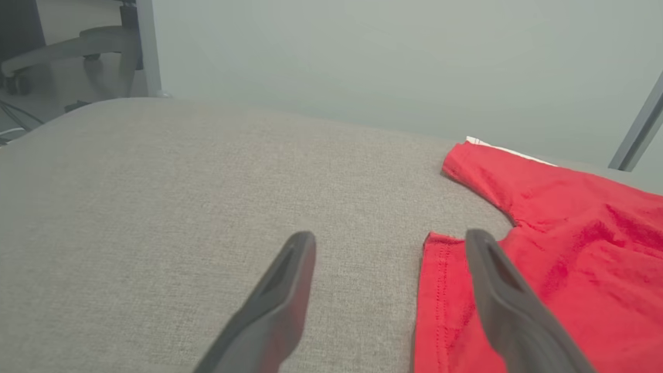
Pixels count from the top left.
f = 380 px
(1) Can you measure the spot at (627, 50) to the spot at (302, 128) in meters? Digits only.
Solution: 0.628
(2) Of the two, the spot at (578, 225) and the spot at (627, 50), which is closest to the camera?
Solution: spot at (578, 225)
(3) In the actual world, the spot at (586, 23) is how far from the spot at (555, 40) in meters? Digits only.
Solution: 0.057
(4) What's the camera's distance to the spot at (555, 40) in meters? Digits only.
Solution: 0.623
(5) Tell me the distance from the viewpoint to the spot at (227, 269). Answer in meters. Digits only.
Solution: 0.247
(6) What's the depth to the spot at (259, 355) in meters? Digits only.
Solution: 0.071
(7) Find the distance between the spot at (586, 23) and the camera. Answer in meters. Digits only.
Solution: 0.602
